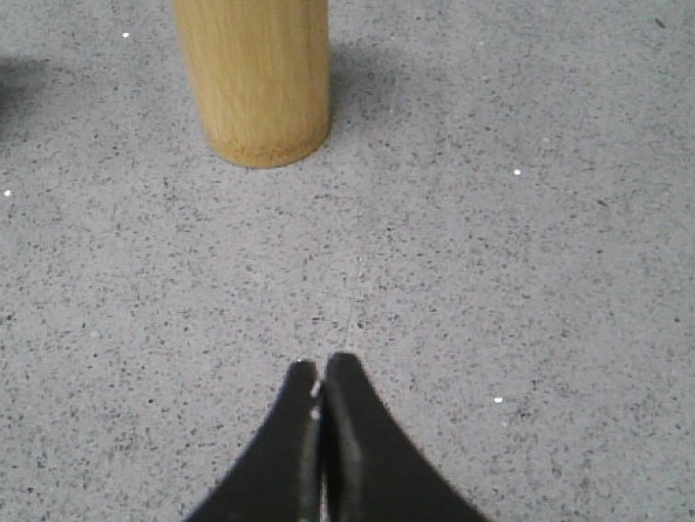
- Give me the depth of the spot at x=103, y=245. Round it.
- It's about 0.36 m away.
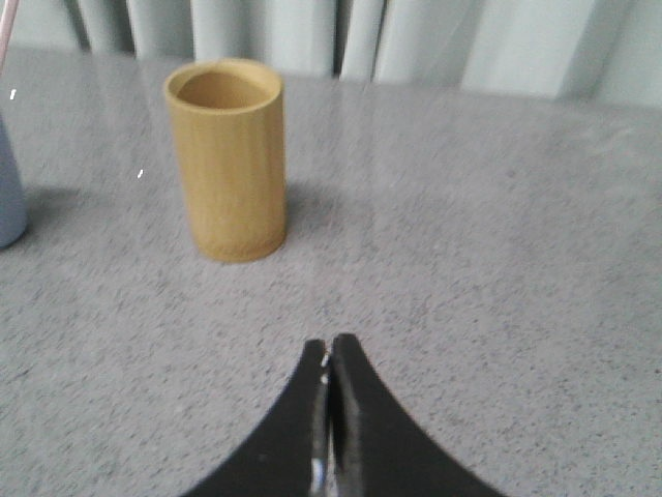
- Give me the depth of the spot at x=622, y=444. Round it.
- It's about 0.30 m away.
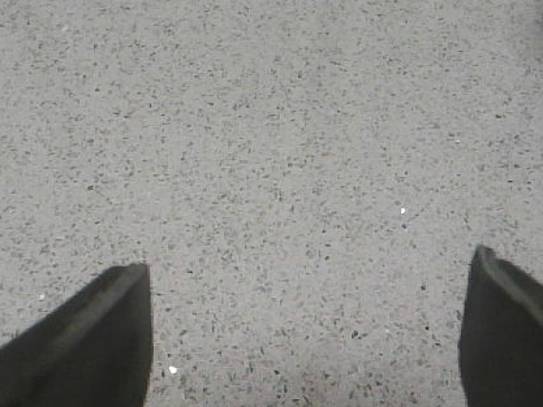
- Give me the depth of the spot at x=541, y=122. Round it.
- It's about 0.35 m away.
